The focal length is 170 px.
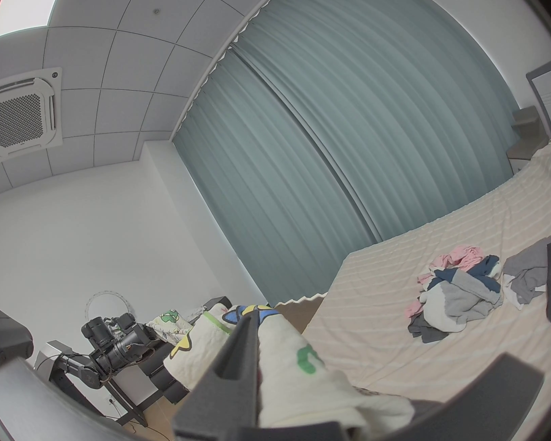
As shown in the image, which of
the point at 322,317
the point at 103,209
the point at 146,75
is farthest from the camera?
the point at 103,209

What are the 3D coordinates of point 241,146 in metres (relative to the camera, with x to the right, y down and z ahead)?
(-0.348, -0.791, 1.754)

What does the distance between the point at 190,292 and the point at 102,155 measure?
2183 millimetres

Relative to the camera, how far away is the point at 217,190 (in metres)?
2.113

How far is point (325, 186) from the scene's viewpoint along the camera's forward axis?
1.479 metres

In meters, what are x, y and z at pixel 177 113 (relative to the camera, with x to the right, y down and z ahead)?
(-1.310, -1.481, 1.948)

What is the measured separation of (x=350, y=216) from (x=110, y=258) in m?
2.490

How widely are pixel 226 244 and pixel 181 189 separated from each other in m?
0.949

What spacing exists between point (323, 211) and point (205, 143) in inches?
64.75

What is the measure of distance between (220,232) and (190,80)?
1974 millimetres

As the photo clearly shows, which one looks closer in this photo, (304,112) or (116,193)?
(304,112)

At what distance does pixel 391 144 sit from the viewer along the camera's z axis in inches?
44.20

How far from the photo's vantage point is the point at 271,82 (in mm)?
1367

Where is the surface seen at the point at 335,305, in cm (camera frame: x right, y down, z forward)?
(33.8, 46.1, 88.7)

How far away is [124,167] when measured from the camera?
193.2 centimetres

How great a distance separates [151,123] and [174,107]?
377 mm

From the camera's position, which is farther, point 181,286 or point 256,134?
point 181,286

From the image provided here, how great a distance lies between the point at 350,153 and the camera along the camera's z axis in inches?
50.96

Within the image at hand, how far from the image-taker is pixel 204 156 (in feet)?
6.772

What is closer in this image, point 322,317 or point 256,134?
point 322,317

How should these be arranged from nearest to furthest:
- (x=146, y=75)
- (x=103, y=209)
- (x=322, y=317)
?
(x=322, y=317)
(x=146, y=75)
(x=103, y=209)

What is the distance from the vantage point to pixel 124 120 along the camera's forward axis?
142.6cm

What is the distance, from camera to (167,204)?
199.5 cm
